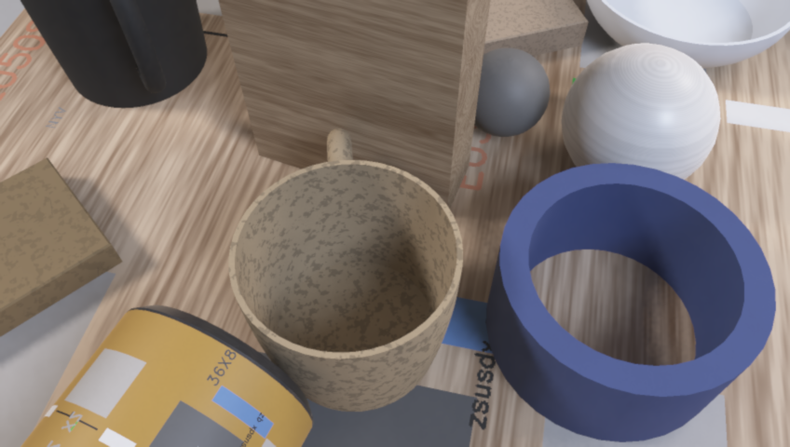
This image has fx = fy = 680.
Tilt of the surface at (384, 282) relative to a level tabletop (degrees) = 0
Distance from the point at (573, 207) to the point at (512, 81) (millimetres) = 71
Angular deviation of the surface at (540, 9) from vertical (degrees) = 90
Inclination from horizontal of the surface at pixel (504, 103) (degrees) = 61
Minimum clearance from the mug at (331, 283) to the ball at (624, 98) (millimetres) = 81
